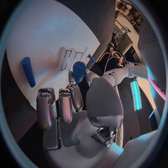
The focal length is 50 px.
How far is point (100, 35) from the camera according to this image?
18.6cm

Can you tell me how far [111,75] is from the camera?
12.06 inches

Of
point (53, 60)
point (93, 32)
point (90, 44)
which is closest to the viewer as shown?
point (53, 60)

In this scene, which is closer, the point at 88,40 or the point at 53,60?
the point at 53,60

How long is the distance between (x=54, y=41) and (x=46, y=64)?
1.72 inches

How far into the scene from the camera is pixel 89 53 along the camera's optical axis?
0.240 meters

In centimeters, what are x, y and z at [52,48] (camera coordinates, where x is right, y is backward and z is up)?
(-6.1, -7.1, 5.6)

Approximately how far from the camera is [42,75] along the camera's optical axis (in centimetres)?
9.0

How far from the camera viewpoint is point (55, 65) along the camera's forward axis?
0.110 metres

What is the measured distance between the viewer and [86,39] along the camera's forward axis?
136 mm

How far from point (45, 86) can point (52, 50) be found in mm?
96

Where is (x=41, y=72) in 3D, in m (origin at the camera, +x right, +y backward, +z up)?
(-0.096, -0.082, 0.021)

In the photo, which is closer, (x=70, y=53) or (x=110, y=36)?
(x=70, y=53)

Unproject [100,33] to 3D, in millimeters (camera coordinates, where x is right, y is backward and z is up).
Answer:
(84, -167, 195)

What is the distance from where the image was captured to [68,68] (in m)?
0.152

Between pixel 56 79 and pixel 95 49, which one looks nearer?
pixel 56 79

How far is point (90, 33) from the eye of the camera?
124mm

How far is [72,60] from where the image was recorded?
139 mm

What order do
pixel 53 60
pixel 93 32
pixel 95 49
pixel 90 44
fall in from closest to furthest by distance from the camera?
pixel 53 60 → pixel 93 32 → pixel 90 44 → pixel 95 49

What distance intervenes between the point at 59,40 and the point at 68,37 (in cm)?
2.1

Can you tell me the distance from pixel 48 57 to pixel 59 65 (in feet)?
0.167

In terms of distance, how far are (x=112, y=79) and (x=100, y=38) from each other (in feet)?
0.744

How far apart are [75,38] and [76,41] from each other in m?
0.011
